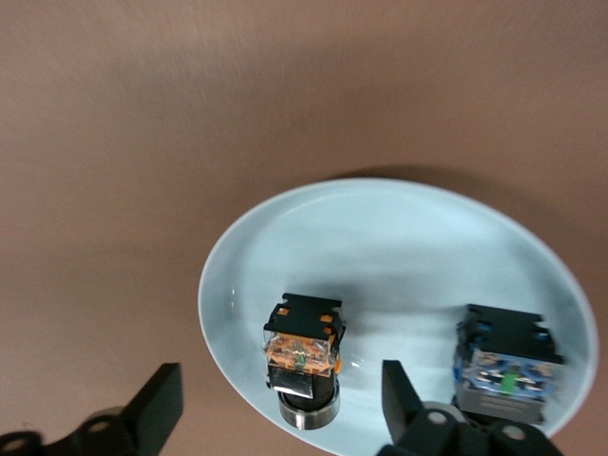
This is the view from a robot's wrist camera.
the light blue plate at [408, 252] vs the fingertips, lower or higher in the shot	Higher
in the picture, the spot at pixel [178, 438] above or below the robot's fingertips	Below
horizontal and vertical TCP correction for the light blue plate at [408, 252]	Right by 2.2in, up by 2.1in
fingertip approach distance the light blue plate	0.3in
